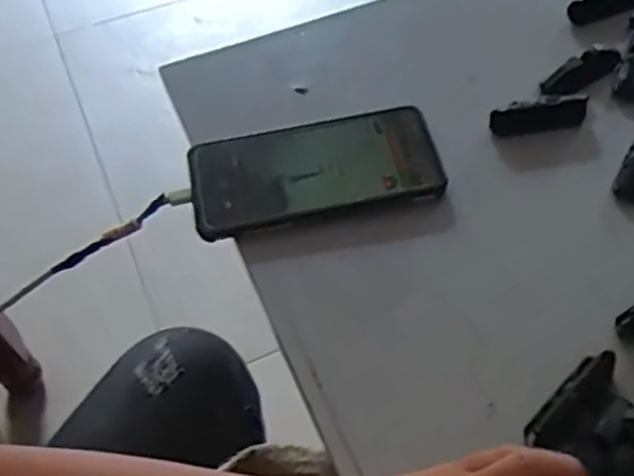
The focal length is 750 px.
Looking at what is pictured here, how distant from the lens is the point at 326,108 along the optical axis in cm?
56.9

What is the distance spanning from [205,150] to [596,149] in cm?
28.0

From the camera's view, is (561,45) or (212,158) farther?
(561,45)

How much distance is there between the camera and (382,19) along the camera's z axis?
61.5 cm

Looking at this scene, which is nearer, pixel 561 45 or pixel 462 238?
pixel 462 238

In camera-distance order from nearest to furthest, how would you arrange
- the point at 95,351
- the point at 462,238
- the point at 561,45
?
the point at 462,238, the point at 561,45, the point at 95,351

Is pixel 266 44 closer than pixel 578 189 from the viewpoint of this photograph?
No

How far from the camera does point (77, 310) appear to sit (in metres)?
1.020

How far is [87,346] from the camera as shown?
105.2 centimetres

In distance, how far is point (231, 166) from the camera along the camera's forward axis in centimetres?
51.9

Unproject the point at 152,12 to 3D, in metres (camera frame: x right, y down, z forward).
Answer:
(-0.330, -0.454, 1.549)

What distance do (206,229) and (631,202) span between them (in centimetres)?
29.0

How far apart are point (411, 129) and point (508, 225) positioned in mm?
99

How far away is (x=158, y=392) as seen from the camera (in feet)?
1.992

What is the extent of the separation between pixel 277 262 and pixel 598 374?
0.699 feet

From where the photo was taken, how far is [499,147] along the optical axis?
21.34 inches

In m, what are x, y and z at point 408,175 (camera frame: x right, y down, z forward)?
(0.063, -0.043, 0.514)

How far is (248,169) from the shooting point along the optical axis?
0.516 meters

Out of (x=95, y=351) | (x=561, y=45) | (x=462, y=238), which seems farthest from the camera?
(x=95, y=351)

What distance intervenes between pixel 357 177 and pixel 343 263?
6.1 cm

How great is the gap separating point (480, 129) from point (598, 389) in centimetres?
21.4

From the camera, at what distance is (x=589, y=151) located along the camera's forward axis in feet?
1.746

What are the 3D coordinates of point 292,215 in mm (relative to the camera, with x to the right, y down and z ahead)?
(-16, -15, 507)
